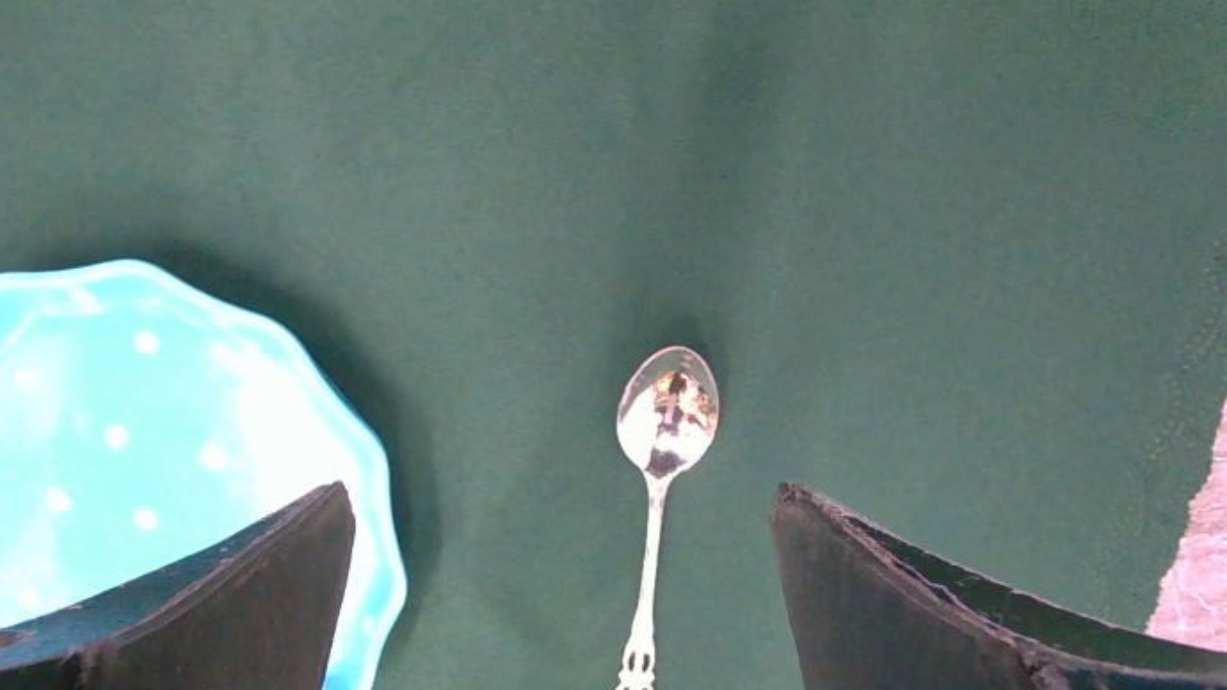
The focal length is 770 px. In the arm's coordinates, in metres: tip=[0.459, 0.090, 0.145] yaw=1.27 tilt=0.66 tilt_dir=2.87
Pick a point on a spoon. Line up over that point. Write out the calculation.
Spoon: at (669, 401)
Where the gripper would land: (573, 379)
Offset right in the picture ≈ 0.031 m
Offset up in the picture ≈ -0.003 m
Picture right, in the arm's axes = (cos(yaw), sin(yaw)) = (cos(1.27), sin(1.27)) = (0.296, 0.955)
Picture up, in the arm's axes = (-sin(yaw), cos(yaw)) = (-0.955, 0.296)
Move = offset right × picture right + offset up × picture up = 0.031 × (0.296, 0.955) + (-0.003) × (-0.955, 0.296) = (0.012, 0.029) m
New position = tip + move = (0.459, 0.090) + (0.012, 0.029) = (0.471, 0.119) m
Distance to move = √(0.012² + 0.029²) = 0.031 m
Already lined up (within 0.02 m)? 0.031 ≥ 0.02, so no
